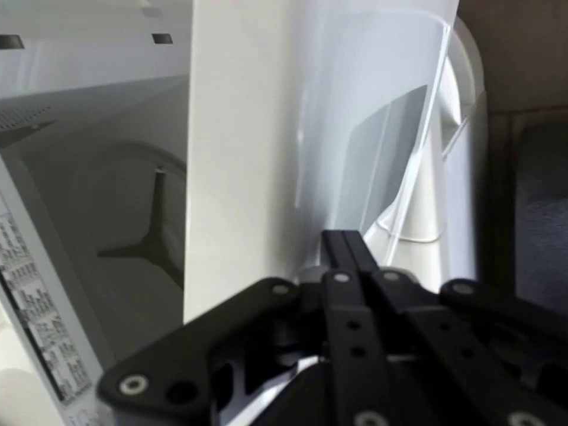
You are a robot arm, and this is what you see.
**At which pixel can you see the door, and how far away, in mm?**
(240,148), 150 mm

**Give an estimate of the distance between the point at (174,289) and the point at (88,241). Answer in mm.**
~151 mm

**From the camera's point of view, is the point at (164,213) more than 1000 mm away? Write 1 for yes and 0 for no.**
0

